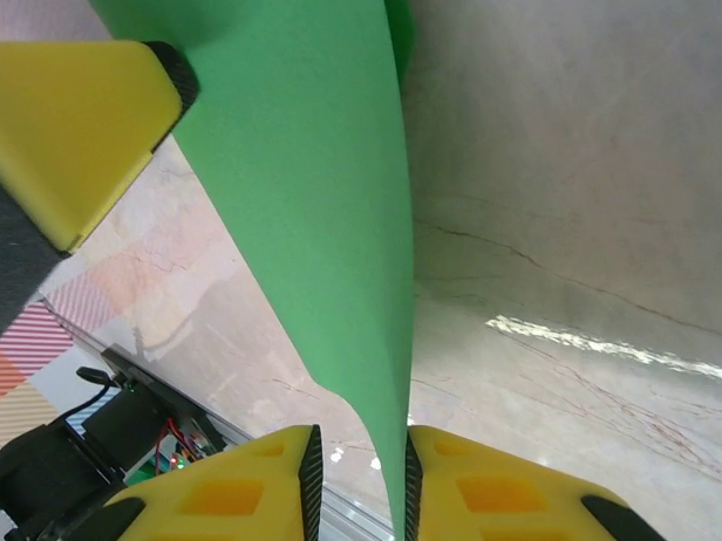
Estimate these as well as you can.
How far is the spot at pixel (363, 68) from where the picture was taken? A rough figure will do. 8 cm
Depth estimate for the spot at pixel (26, 501), please. A rough figure will do. 34 cm
When you look at this picture and think about how far things are from the camera, which would you say is nearer, the spot at pixel (519, 316) or the spot at pixel (489, 415)? the spot at pixel (519, 316)
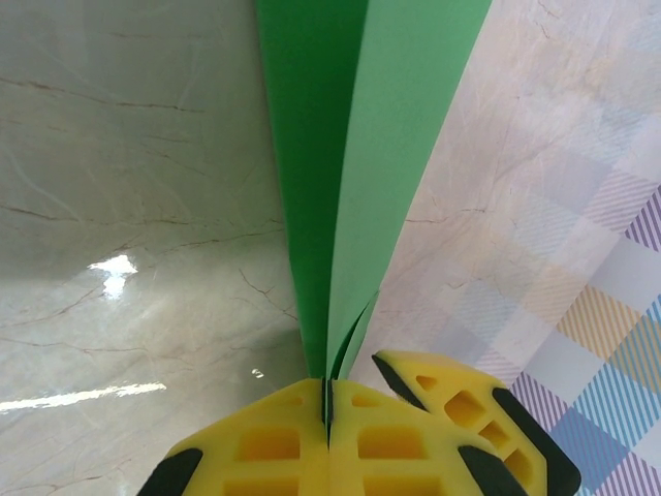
How far is the spot at pixel (372, 445) from where the picture was taken? A rough figure will do. 7 cm
Depth estimate for the spot at pixel (413, 336), please. A rough figure will do. 24 cm
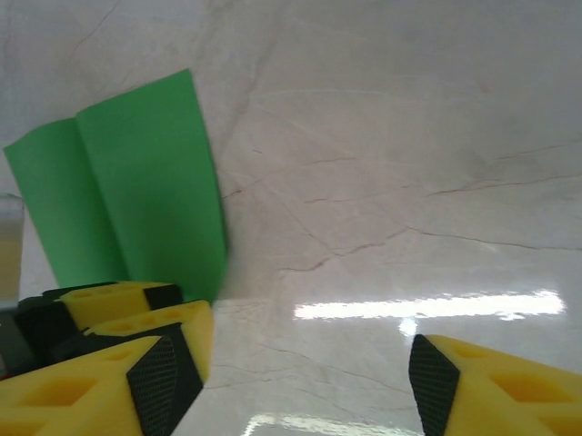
How far is the spot at pixel (154, 39) from where the picture was taken? A rough figure will do. 18 cm
Depth estimate for the spot at pixel (79, 387), please. A rough figure will do. 7 cm
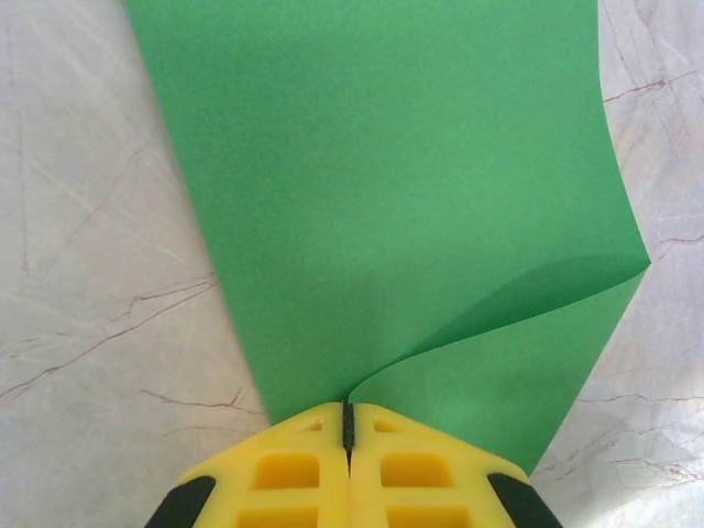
How far is the spot at pixel (542, 407) from where the picture was taken? A rough figure will do. 12 cm
Depth estimate for the spot at pixel (39, 74), please. A rough figure will do. 6 cm
